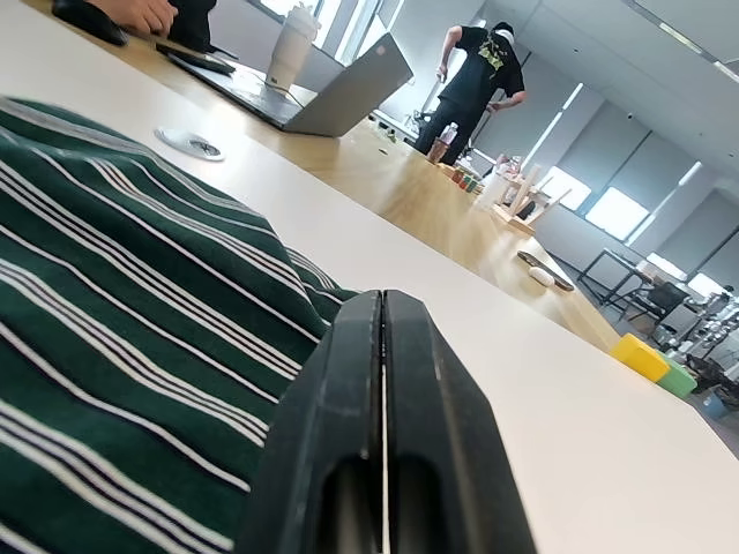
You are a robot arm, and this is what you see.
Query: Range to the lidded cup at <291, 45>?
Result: Depth: 36.5 inches.
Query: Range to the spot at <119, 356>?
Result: Depth: 5.3 inches.
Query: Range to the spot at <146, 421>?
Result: Depth: 4.7 inches.
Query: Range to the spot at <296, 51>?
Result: Depth: 37.1 inches.
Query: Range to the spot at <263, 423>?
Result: Depth: 5.6 inches.
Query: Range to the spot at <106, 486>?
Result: Depth: 3.9 inches.
